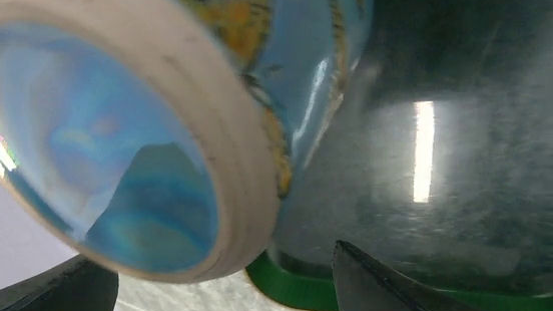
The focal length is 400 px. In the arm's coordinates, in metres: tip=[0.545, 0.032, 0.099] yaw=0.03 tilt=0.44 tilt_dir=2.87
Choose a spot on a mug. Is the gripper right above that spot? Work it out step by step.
Mug: pixel (150, 104)
Going straight down, the gripper lands at: (295, 141)
Gap right in the image ≈ 0.007 m (measured parallel to the ground, though from here the point appears left of the landing spot)
Gap up in the image ≈ 0.082 m
Image right, in the arm's axes = (cos(yaw), sin(yaw)) = (cos(0.03), sin(0.03)) = (1.000, 0.030)
Image up, in the arm's axes = (-sin(yaw), cos(yaw)) = (-0.030, 1.000)
Move = gap right · image right + gap up · image up = 0.007 · (1.000, 0.030) + 0.082 · (-0.030, 1.000) = (0.005, 0.082) m
Target = tip + move = (0.545, 0.032) + (0.005, 0.082) = (0.550, 0.114) m
Distance to move = √(0.005² + 0.082²) = 0.082 m
Lined up (within 0.02 m)? 0.082 ≥ 0.02, so no
